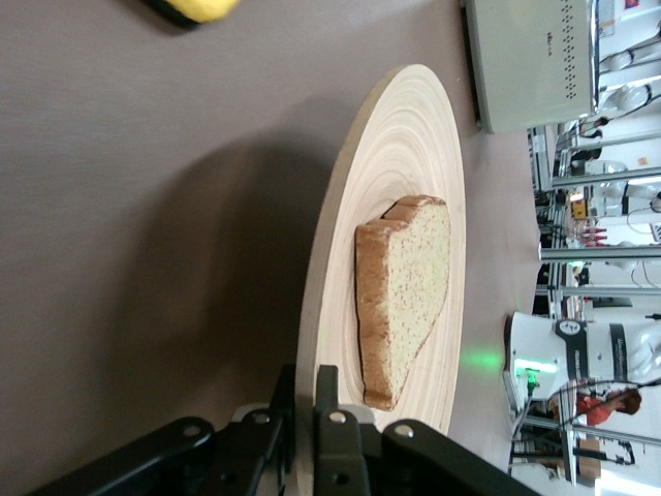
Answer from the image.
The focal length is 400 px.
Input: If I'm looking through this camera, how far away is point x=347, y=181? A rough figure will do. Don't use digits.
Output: fifteen centimetres
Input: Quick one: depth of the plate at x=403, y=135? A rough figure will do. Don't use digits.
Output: twenty-three centimetres
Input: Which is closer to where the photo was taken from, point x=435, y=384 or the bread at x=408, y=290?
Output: the bread at x=408, y=290
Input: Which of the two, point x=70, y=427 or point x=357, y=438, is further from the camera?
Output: point x=70, y=427
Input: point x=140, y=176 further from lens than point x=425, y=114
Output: no
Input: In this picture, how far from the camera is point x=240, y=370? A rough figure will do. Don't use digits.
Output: twenty-two centimetres
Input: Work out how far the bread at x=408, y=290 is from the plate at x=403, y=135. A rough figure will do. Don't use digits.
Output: nine centimetres
